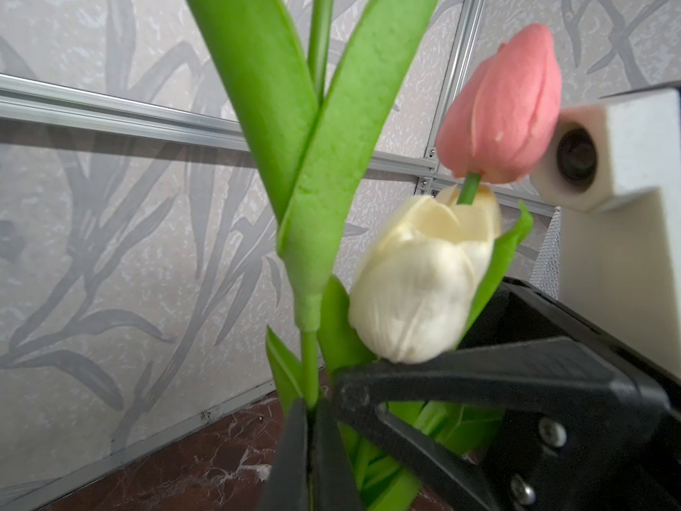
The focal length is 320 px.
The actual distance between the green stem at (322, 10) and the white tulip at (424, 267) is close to 5.7 centimeters.
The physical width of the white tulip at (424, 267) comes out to 2.7 centimeters.
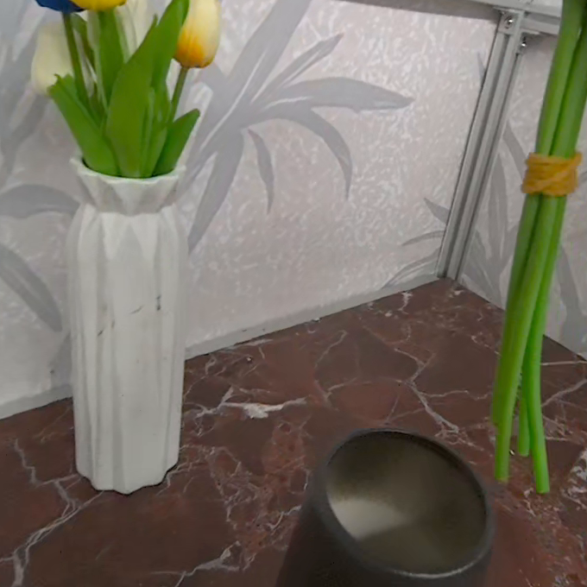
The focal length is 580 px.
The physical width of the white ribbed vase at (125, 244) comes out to 7.8 centimeters.
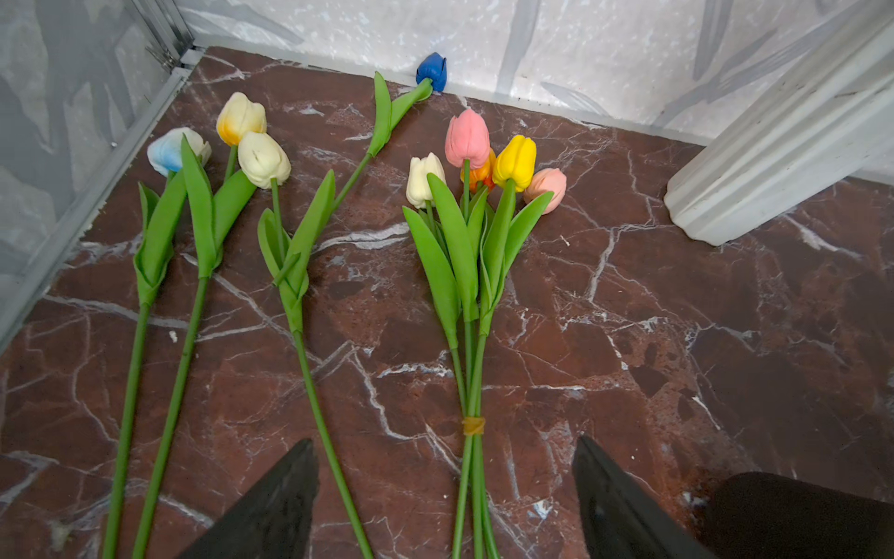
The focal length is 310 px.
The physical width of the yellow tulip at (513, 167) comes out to 3.2 centimeters.
